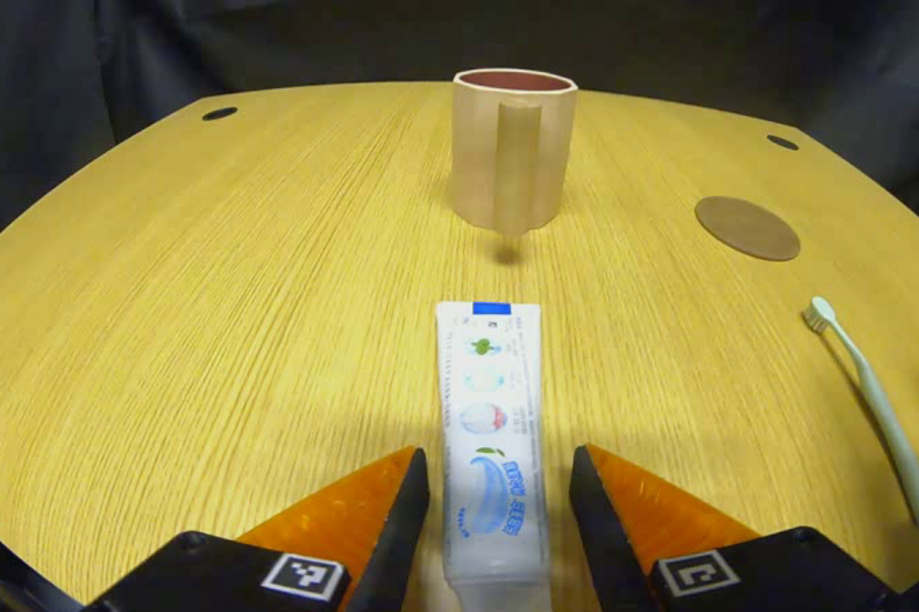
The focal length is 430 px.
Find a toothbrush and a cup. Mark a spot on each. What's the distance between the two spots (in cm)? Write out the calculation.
Toothbrush: at (817, 314), depth ≈ 20.1 cm
Cup: at (515, 104), depth ≈ 18.2 cm
Offset in the image plane ≈ 20.8 cm
Depth offset = 20.1 - 18.2 = 1.9 cm
Total distance = √(offset in the image plane² + depth offset²) = √(20.8² + 1.9²) = 20.9 cm
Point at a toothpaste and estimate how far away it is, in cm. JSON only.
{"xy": [490, 331], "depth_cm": 18.9}
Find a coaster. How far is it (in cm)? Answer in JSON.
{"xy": [745, 226], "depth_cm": 28.9}
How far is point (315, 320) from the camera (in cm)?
19.5
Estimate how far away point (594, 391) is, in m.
0.173
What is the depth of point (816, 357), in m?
0.190
